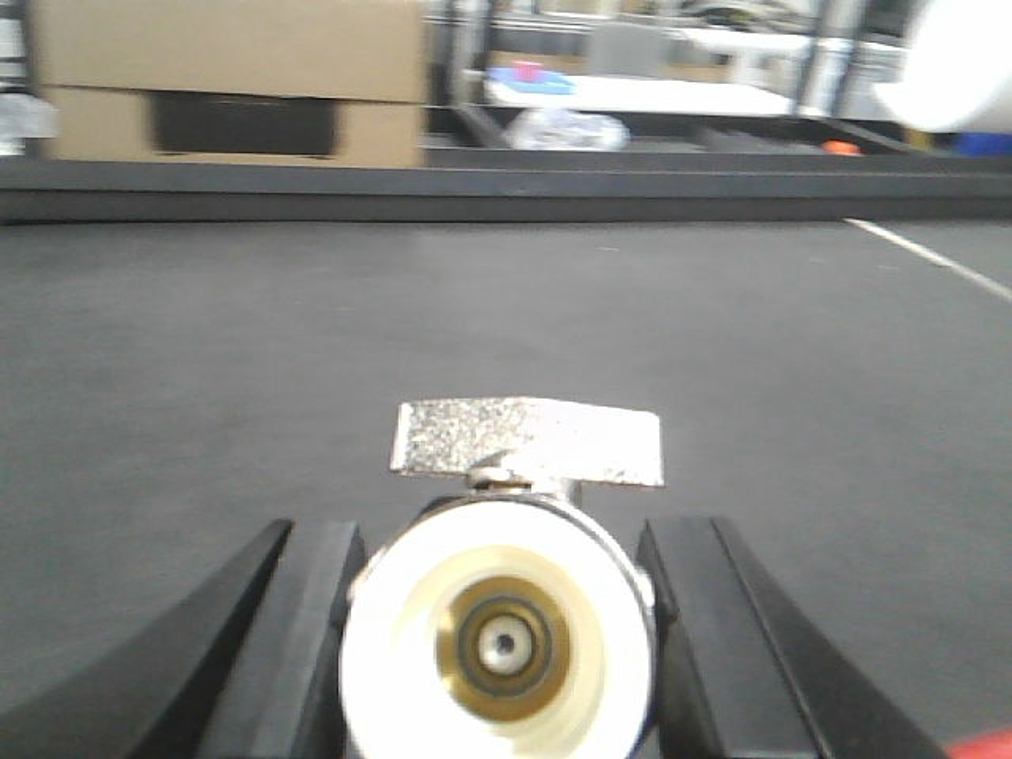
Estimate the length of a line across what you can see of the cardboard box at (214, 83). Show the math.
Actual span: about 49.8 cm
Endpoints: (41, 83), (424, 83)
Apparent span = 424 - 41 = 383 px
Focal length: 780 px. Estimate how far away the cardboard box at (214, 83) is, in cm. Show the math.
Depth = focal length * actual span / apparent span = 780 * 49.8 / 383 = 101.4 cm
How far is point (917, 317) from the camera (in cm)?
95.5
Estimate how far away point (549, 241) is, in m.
1.112
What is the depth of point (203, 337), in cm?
76.2
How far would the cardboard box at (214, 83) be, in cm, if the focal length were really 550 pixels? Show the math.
Depth = focal length * actual span / apparent span = 550 * 49.8 / 383 = 71.5 cm
